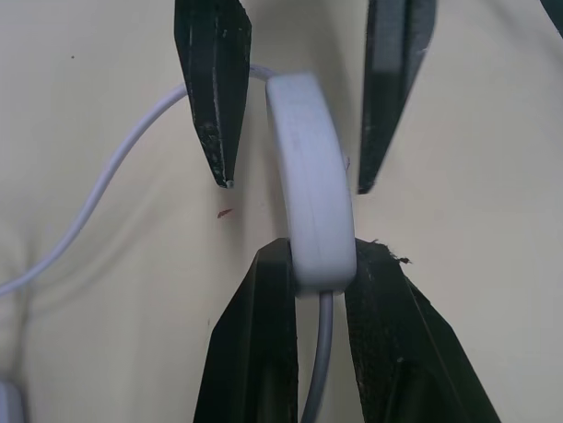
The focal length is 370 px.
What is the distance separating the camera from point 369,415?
0.236 ft

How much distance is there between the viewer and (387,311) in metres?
0.07

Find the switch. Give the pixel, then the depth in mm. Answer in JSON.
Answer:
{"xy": [310, 196], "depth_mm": 73}

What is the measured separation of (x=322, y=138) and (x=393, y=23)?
3.1 cm

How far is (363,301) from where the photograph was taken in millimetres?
72

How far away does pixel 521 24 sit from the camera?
0.17 m

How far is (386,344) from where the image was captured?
0.06 meters

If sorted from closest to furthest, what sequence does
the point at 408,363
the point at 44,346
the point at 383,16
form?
the point at 408,363
the point at 383,16
the point at 44,346

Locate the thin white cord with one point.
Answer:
(108, 176)

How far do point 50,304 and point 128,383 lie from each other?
57 mm

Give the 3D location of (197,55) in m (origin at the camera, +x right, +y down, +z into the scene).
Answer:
(-0.020, -0.038, 0.088)

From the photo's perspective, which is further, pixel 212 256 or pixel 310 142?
pixel 212 256

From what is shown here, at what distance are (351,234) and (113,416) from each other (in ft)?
0.39

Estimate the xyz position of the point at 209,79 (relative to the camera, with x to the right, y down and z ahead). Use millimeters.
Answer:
(-17, -32, 88)

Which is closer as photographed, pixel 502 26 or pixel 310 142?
pixel 310 142

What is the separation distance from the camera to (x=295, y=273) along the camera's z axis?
7.3cm

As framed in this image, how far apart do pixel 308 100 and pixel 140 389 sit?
0.12m

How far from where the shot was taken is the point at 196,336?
0.14m

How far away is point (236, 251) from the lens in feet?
0.50
